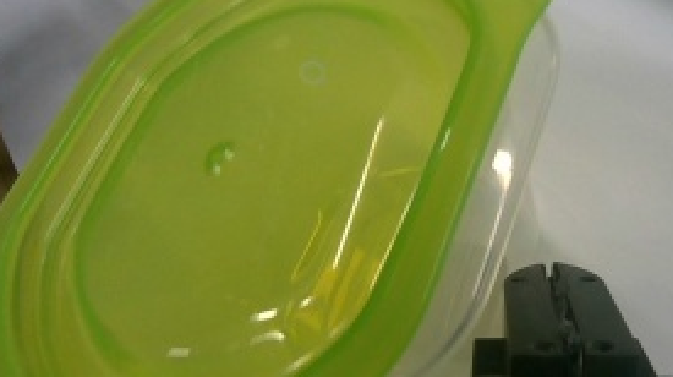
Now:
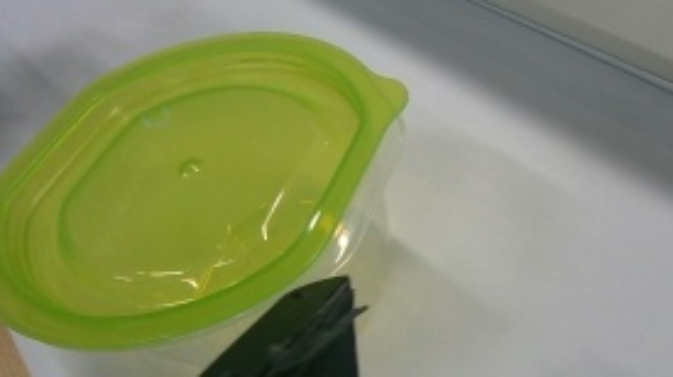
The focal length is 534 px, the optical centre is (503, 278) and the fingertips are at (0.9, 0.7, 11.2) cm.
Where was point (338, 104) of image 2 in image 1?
[432, 10]
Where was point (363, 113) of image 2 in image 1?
[475, 19]
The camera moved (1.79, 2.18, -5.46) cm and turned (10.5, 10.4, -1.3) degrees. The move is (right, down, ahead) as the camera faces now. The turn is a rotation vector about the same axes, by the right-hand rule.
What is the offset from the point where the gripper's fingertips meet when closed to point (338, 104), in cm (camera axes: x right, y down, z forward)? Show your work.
Same point in image 1: (432, 10)
Lens distortion: small
Without the rotation = (432, 10) rotated by (-10.5, -10.4, 1.3) degrees = (343, 113)
Disparity in y = 113 − 104 = 9 px, too small to triangulate
Estimated depth ≈ 15.6 cm
Right of the camera = (x − centre x) × depth ÷ focal length = (338 − 503) × 15.6 ÷ 534 = -4.8 cm
Down from the camera = (y − centre y) × depth ÷ focal length = (104 − 278) × 15.6 ÷ 534 = -5.1 cm
Offset = (right, down, depth) − fingertips = (-4.8, -5.1, 15.6) − (0.9, 0.7, 11.2) = (-5.7, -5.8, 4.4) cm
Is that point where the fingertips would close? no
